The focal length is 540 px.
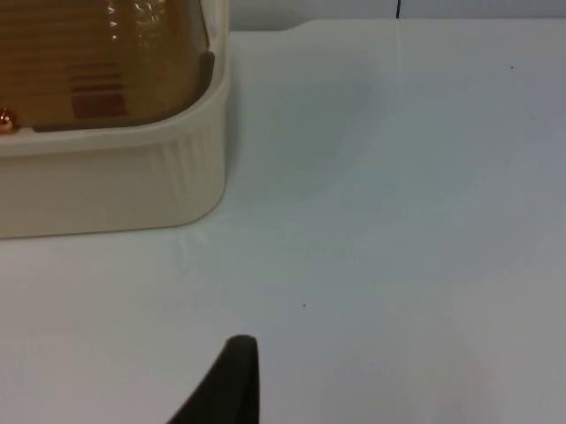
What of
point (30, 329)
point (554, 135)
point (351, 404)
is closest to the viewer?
point (351, 404)

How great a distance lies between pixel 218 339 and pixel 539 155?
1.207 ft

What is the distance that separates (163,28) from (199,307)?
0.220 meters

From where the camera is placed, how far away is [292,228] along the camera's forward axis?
500mm

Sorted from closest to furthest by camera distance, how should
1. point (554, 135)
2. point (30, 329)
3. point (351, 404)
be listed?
point (351, 404) < point (30, 329) < point (554, 135)

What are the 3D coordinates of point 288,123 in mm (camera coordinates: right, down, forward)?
(7, -116, 599)

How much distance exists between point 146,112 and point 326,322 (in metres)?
0.214

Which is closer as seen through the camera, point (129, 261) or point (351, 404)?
point (351, 404)

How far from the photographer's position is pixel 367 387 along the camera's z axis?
1.307 feet

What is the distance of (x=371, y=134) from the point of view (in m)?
0.579

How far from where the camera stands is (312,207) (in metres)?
0.516

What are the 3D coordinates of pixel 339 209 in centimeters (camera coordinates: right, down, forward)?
(5.4, -1.7, 51.2)

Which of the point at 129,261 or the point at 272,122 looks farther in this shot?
the point at 272,122

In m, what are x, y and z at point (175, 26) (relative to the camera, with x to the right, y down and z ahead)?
(-0.080, -0.152, 0.409)

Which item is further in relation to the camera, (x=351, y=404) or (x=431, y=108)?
(x=431, y=108)

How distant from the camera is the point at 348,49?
685mm

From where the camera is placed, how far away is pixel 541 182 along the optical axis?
523 mm

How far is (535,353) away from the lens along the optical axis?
16.14 inches

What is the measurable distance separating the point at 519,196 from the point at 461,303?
5.51 inches

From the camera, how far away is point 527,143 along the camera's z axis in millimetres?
560

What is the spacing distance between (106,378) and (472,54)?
55.3 centimetres

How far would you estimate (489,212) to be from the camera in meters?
0.502

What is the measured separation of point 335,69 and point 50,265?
0.395 meters
